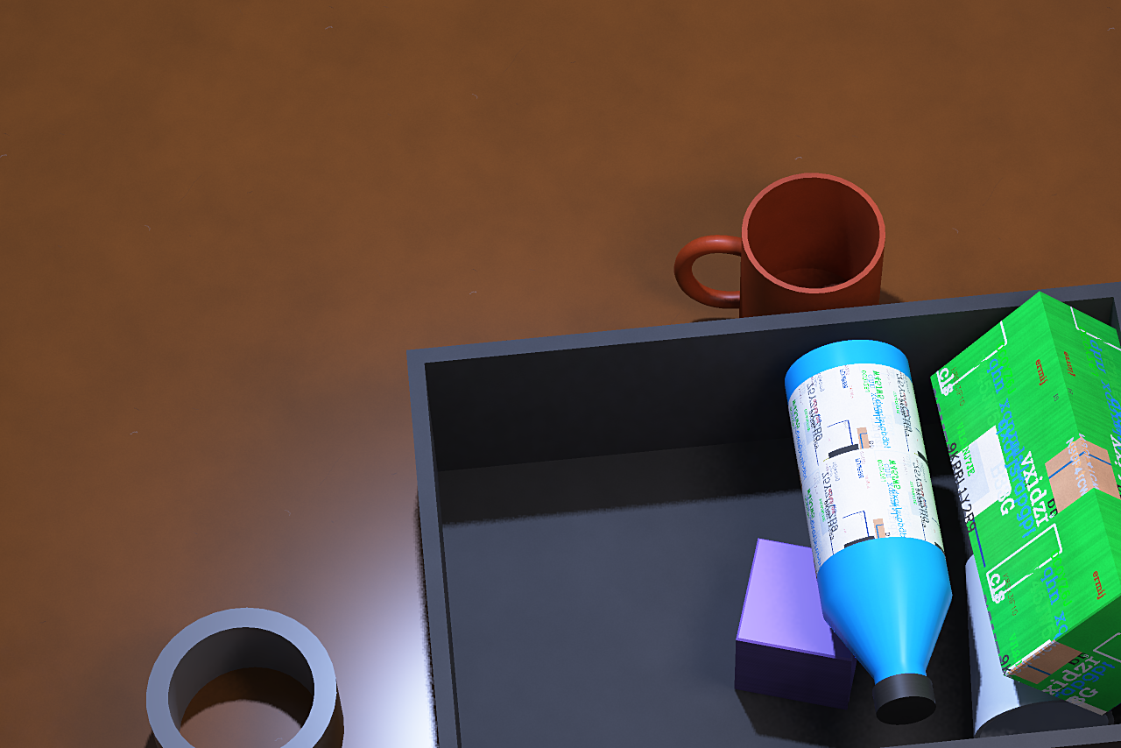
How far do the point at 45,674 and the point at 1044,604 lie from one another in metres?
0.537

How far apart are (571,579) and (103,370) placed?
29.7 cm

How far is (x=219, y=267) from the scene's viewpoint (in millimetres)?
1979

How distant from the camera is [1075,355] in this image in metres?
1.766

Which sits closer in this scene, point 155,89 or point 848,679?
point 848,679

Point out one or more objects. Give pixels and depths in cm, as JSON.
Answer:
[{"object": "block", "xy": [789, 632], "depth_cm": 178.0}]

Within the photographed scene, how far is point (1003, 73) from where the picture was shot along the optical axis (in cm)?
203.2

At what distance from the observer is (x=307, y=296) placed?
196.7 centimetres

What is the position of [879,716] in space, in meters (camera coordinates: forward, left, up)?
(1.716, -0.158, -0.170)

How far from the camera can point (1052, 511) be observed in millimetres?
1718

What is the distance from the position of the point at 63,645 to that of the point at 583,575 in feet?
0.926

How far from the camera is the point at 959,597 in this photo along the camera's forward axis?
1855mm

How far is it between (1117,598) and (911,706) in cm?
12.0

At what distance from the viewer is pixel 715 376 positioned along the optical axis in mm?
1843

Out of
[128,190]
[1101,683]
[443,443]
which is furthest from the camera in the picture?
[128,190]

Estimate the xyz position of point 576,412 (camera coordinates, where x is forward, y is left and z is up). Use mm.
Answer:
(1862, -9, -21)

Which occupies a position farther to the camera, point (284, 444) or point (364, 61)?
point (364, 61)

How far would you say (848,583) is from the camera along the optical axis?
1.726 meters
